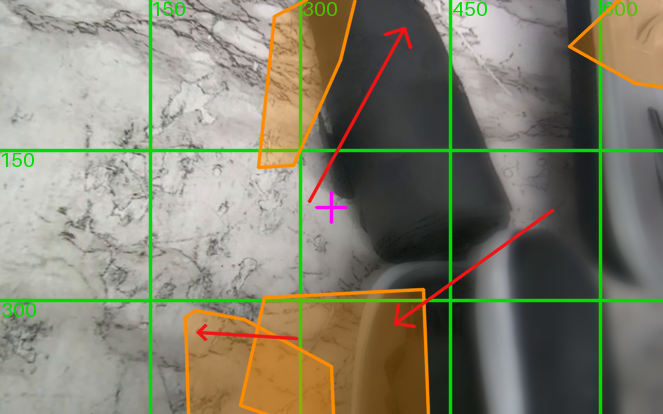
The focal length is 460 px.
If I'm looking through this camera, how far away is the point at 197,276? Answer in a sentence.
The point at 197,276 sits about 6.9 in away.

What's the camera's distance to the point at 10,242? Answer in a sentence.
I'd estimate 6.4 in.

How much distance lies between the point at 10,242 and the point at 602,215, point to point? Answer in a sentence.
The distance is about 9.4 in.

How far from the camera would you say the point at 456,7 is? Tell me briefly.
Looks like 10.5 in.

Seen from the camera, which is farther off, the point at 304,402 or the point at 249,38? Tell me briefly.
Farther: the point at 249,38

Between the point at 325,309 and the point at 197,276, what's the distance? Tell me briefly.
~2.1 in

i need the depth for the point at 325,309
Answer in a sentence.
It's about 7.1 in away.

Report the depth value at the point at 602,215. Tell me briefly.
7.9 in or so.

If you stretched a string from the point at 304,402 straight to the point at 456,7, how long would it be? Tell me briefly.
Just about 8.5 in.

